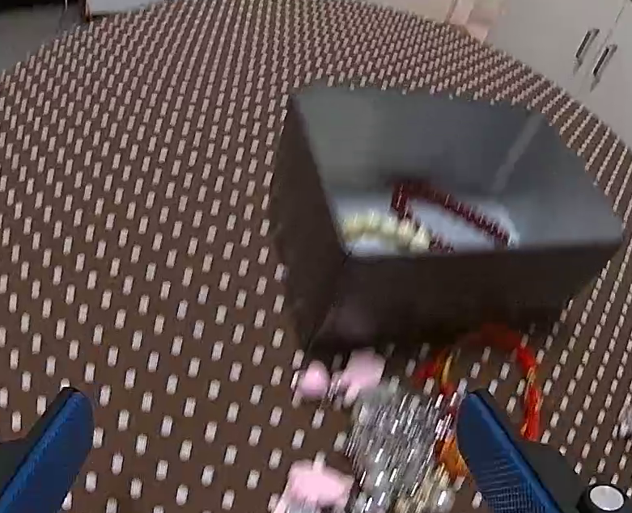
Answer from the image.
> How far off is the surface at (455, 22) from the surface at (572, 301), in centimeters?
Roughly 245 centimetres
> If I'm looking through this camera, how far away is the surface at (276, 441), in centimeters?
Roughly 18 centimetres
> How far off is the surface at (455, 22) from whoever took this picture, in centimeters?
Roughly 230 centimetres
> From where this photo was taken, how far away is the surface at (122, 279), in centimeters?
Roughly 20 centimetres
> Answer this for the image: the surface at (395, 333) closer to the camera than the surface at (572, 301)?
Yes
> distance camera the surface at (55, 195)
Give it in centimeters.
Roughly 22 centimetres
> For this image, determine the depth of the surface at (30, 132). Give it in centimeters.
Roughly 25 centimetres
